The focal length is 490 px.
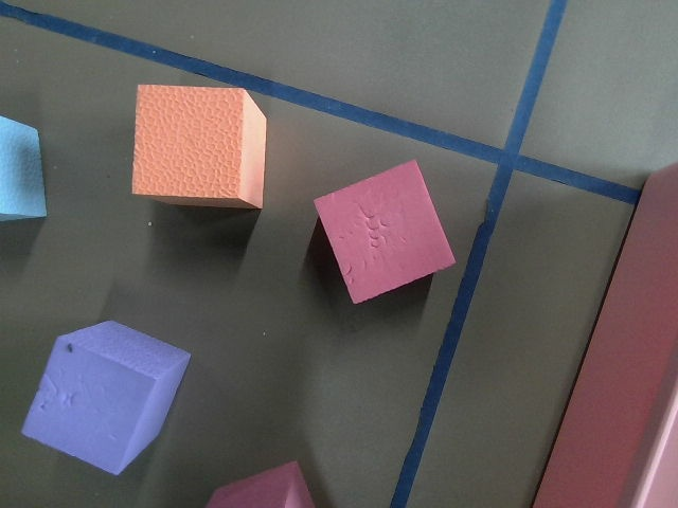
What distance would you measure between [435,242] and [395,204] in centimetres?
3.0

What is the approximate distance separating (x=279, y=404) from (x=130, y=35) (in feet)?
0.870

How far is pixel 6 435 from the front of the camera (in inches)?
13.05

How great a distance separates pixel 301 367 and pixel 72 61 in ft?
0.839

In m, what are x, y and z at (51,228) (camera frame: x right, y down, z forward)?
(-0.195, -0.016, 0.330)

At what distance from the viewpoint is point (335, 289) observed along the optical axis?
1.059 feet

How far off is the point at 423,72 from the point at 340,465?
264mm

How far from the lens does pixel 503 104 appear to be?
31.8 centimetres

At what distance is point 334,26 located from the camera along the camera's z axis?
321mm

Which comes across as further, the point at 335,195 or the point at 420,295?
the point at 420,295

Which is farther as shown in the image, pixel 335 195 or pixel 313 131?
pixel 313 131

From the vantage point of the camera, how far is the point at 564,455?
301 mm

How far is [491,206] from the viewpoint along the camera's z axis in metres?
0.319

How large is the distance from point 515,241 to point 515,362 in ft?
0.258

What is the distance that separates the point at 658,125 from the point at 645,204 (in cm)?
5.5

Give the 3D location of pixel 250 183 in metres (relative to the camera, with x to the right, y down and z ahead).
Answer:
(-0.053, -0.040, 0.288)

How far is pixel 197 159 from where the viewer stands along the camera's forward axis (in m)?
0.264

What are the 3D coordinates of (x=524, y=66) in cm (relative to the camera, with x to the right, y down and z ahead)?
(11.9, -12.1, 31.7)

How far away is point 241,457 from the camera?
32.6 centimetres

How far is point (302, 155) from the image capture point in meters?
0.323

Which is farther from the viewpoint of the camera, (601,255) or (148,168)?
(601,255)
